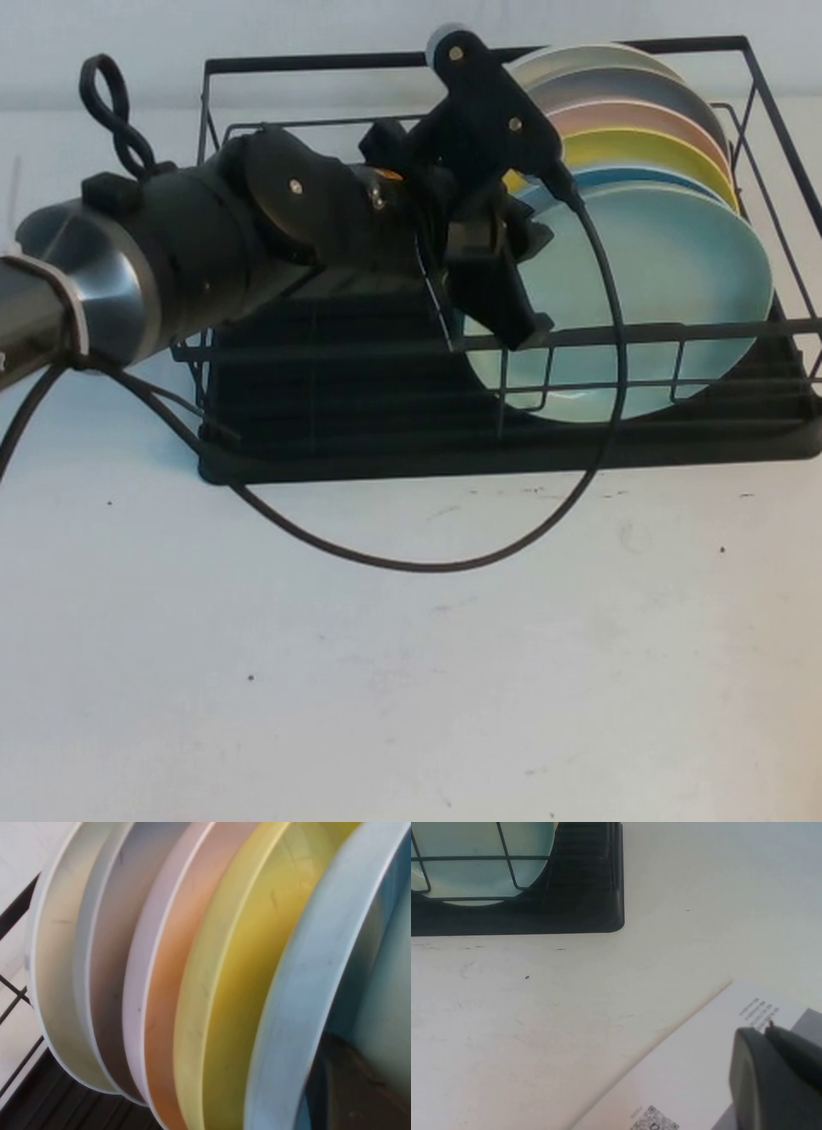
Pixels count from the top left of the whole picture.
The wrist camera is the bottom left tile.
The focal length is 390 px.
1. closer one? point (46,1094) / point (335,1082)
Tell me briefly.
Pretty sure it's point (335,1082).
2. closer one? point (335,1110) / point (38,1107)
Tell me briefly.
Pretty sure it's point (335,1110).
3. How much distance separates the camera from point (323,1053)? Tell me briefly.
About 9.7 centimeters from the camera.
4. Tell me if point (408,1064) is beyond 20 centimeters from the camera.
no
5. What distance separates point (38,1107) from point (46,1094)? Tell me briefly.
Roughly 1.2 centimeters.
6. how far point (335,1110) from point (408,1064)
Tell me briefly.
Somewhere around 2.9 centimeters.
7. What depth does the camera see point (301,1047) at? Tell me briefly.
9.1 centimeters.
